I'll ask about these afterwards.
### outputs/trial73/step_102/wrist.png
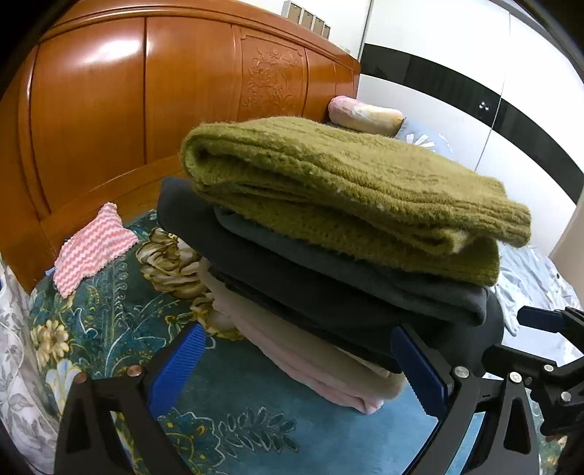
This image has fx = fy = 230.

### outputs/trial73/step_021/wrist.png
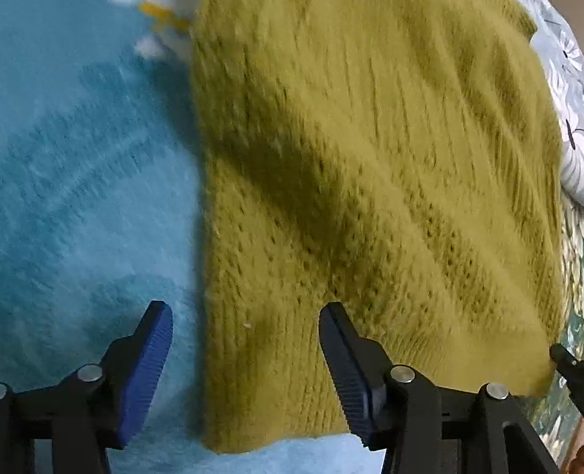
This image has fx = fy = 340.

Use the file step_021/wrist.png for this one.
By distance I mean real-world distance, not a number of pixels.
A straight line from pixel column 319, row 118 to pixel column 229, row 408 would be 13.5 cm long.
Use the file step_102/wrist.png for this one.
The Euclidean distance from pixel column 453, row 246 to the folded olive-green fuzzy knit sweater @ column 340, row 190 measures 7.4 cm.
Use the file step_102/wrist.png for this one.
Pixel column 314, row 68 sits 67.9 cm from the camera.
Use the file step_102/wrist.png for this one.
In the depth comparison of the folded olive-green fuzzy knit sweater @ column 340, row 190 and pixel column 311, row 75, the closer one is the folded olive-green fuzzy knit sweater @ column 340, row 190.
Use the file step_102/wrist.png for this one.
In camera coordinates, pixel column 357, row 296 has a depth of 17.6 cm.
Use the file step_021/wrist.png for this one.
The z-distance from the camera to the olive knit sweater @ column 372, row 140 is 18.0 cm.
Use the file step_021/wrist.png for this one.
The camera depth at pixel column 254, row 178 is 14.9 cm.
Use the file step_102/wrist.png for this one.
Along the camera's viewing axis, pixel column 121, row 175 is 36.7 cm out.
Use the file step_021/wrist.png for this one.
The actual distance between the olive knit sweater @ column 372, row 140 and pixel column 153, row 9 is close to 14.7 cm.
